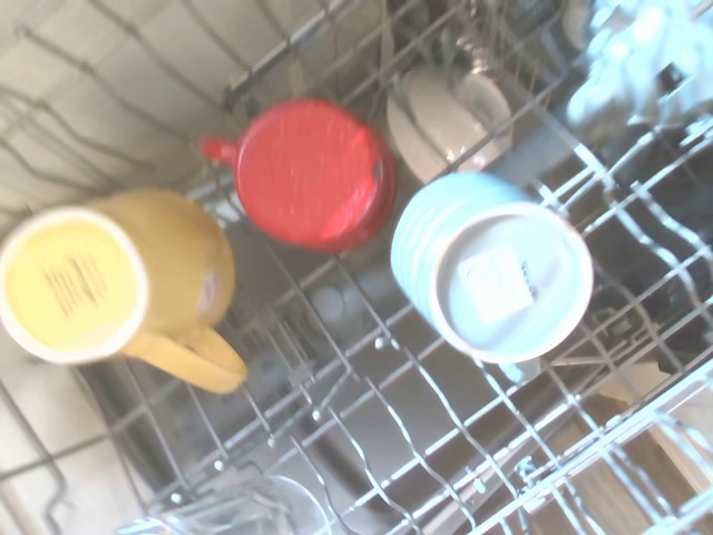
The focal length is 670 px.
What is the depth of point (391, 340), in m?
0.409
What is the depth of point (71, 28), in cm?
33.6
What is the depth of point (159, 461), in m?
0.442
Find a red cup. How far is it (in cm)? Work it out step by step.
Position in the image: (313, 172)
Edges: (248, 217), (370, 129)
Span in pixels = √((370 − 248)² + (217 − 129)²) = 150 px
True span ≈ 7.9 cm
Distance = focal length × true span / span in pixels = 670 × 7.9 / 150 = 35.3 cm
